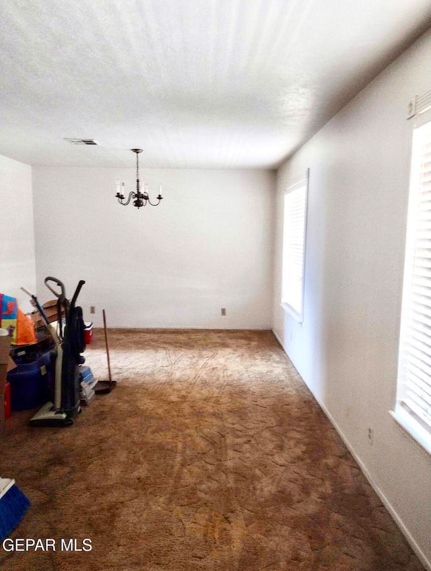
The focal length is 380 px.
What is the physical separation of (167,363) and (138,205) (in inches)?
78.7

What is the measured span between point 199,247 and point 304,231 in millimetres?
2378

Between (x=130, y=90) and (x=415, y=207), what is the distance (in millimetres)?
1988

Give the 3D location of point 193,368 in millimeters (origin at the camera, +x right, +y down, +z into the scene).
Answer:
(-260, 984, 4461)

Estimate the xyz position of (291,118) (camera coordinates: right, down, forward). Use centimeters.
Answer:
(64, -142, 319)

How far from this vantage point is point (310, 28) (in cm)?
180

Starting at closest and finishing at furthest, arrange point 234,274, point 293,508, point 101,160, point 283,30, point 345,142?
point 283,30, point 293,508, point 345,142, point 101,160, point 234,274

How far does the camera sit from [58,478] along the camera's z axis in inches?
96.4

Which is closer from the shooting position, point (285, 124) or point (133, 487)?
point (133, 487)

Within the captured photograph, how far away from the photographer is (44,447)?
2.81 meters

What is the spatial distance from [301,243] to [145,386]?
2387 millimetres

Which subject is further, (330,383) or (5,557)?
(330,383)

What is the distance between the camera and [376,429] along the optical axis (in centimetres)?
231

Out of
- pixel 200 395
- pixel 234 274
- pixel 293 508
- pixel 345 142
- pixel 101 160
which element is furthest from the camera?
pixel 234 274

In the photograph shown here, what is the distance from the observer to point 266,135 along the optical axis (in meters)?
3.73

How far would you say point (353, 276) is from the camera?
8.89 ft

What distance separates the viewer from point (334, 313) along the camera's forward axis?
313cm

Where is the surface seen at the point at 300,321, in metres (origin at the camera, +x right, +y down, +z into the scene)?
(0.96, 0.40, 4.21)

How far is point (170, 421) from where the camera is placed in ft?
10.5

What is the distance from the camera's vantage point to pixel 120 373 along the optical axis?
14.1ft

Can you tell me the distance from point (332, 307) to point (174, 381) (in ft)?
6.21

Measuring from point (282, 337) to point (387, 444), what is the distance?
3.22 meters
